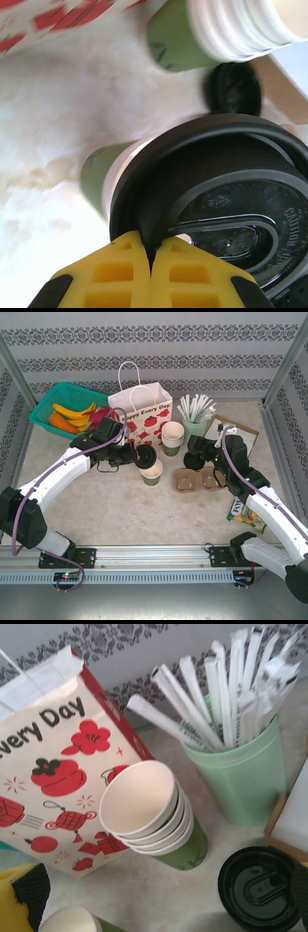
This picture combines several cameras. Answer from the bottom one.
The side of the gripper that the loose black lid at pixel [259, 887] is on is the right.
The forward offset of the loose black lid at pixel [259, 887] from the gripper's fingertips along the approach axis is 13.5 centimetres.
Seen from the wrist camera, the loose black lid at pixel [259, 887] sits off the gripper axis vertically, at 16.0 centimetres down.
